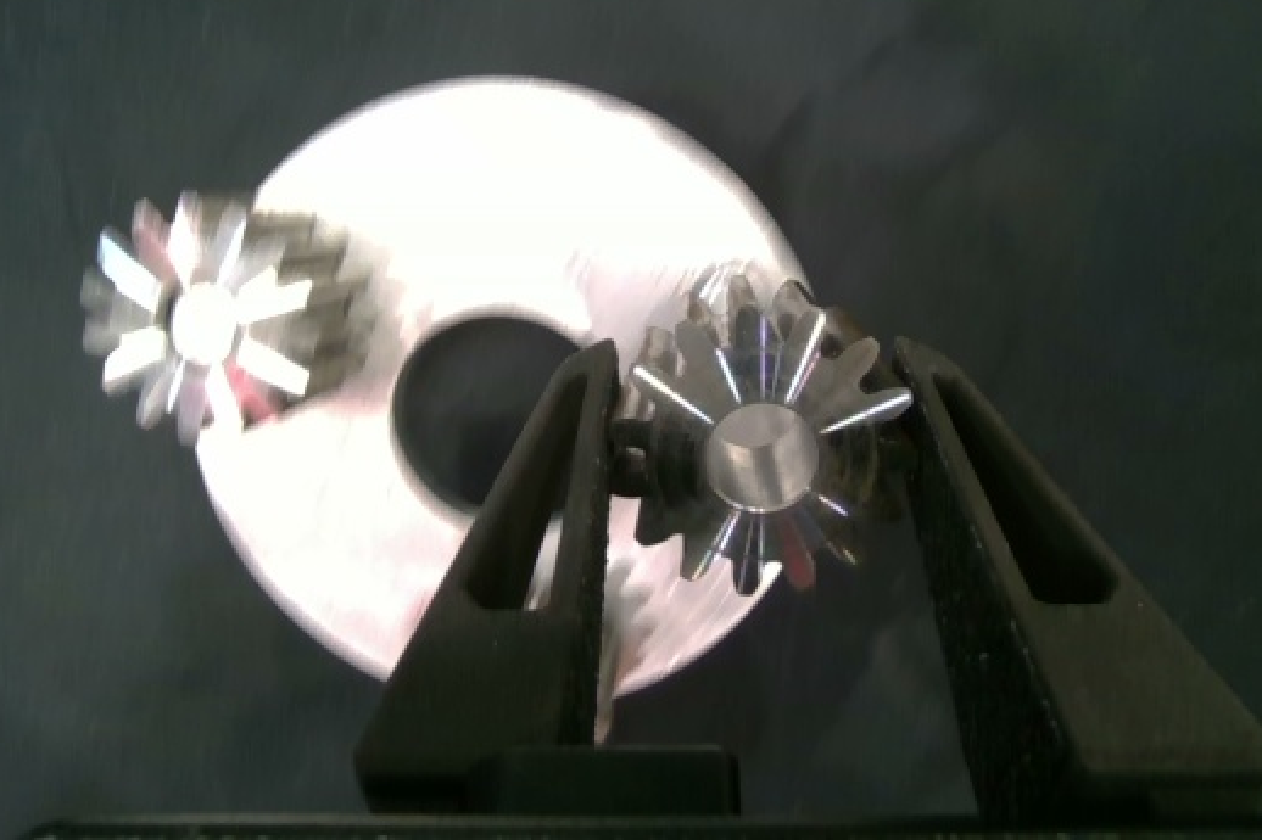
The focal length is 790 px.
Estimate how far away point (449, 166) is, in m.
0.155
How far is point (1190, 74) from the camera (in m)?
0.160
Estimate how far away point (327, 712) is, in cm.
19.5
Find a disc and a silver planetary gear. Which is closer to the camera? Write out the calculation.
Disc: pixel (529, 205), depth ≈ 15.8 cm
Silver planetary gear: pixel (746, 424), depth ≈ 10.1 cm
Comparison: 10.1 < 15.8
Closer: silver planetary gear
